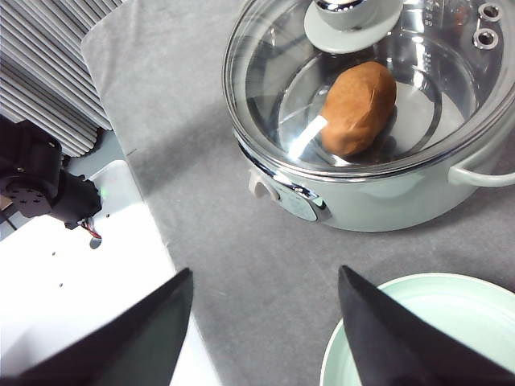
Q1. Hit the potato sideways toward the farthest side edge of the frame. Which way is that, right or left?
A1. left

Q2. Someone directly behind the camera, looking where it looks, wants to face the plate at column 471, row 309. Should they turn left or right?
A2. right

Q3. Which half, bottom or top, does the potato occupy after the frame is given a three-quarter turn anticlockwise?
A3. bottom

